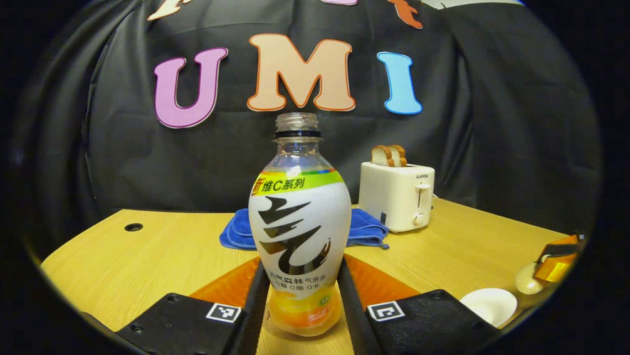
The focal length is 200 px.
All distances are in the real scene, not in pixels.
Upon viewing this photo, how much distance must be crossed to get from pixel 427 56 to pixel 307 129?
3.201ft

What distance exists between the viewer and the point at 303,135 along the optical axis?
0.337 ft

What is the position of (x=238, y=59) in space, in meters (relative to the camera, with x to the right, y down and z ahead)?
(-0.236, -0.421, 0.494)

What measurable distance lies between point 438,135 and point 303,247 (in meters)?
0.854

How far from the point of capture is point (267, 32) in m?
0.492

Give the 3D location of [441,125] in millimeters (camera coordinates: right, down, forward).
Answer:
(547, -244, 714)

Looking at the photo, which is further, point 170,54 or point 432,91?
point 432,91

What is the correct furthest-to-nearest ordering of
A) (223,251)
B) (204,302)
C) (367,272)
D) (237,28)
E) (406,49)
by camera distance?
(406,49) → (237,28) → (223,251) → (367,272) → (204,302)

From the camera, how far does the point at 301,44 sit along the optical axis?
0.526 m

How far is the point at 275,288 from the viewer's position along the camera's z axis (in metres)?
0.112

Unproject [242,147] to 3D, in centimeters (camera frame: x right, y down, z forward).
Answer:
(-21.5, -9.9, 56.1)

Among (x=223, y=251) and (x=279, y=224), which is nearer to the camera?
(x=279, y=224)

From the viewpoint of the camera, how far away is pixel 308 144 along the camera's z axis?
0.105m

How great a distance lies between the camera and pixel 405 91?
0.661 metres

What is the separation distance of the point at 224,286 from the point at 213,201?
1.810ft

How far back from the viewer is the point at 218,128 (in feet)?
1.735

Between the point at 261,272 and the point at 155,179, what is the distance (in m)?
0.616

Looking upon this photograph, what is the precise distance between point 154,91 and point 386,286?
77.5 centimetres

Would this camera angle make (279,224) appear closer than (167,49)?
Yes

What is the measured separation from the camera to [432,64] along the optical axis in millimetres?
671

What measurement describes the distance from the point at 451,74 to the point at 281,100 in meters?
0.825

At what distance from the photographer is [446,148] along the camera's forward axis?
742 millimetres

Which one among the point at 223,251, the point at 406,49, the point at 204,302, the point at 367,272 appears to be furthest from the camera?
the point at 406,49
